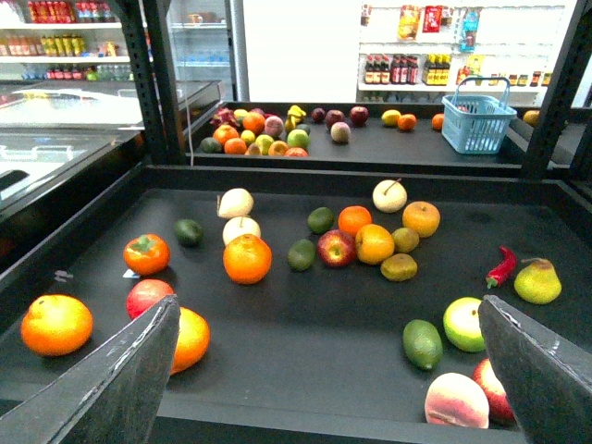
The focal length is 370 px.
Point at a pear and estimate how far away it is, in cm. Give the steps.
Pixel: (538, 281)
Endpoints: (532, 303), (546, 259)
Apparent size = √((546 - 532)² + (303 - 259)²) = 46 px
Real size ≈ 8.5 cm
Distance from the camera = focal length × real size / apparent size = 370 × 8.5 / 46 = 68.4 cm
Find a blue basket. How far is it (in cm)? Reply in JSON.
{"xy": [478, 123], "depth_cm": 135.3}
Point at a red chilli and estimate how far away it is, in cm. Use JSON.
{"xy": [502, 265], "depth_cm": 72.7}
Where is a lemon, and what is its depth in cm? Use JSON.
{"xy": [391, 117], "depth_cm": 173.9}
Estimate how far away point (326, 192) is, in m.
1.065
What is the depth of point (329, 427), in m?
0.430
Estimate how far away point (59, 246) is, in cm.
75.4
